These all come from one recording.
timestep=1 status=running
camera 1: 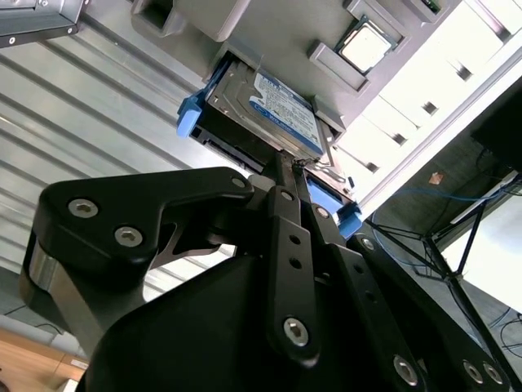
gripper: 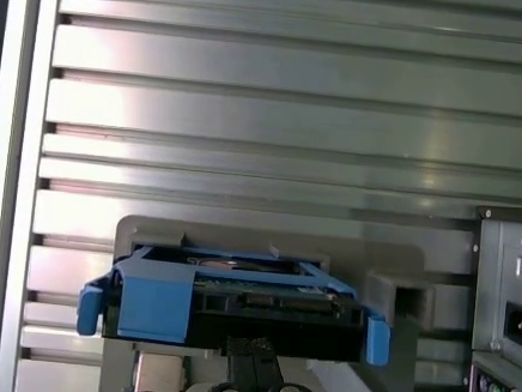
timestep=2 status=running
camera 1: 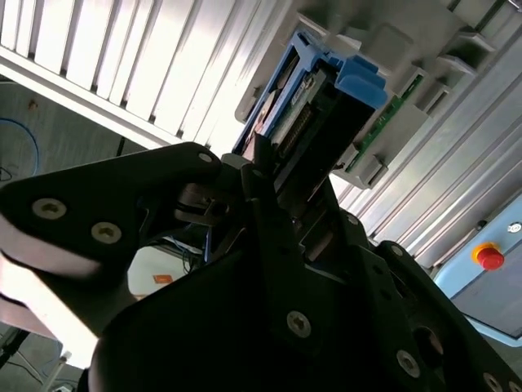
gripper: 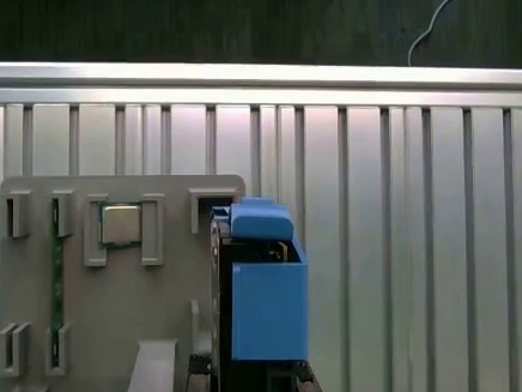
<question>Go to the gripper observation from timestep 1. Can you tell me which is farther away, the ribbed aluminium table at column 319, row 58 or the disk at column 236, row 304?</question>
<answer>The ribbed aluminium table.</answer>
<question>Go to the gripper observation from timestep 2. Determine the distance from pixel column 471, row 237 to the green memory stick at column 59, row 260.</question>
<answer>Somewhere around 36.7 cm.</answer>
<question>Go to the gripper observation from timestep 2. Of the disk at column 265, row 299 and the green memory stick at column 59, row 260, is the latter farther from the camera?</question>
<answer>yes</answer>
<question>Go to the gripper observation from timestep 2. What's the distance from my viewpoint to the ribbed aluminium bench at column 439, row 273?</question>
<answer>44.7 cm or so.</answer>
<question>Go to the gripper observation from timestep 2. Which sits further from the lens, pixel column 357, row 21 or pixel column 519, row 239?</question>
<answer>Farther: pixel column 357, row 21</answer>
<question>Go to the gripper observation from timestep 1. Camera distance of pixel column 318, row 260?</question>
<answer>I'd say 30.2 cm.</answer>
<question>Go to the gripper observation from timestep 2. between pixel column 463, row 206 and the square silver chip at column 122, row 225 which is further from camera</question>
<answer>Pixel column 463, row 206, it's more distant.</answer>
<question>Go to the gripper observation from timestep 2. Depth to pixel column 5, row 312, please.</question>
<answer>I'd say 38.0 cm.</answer>
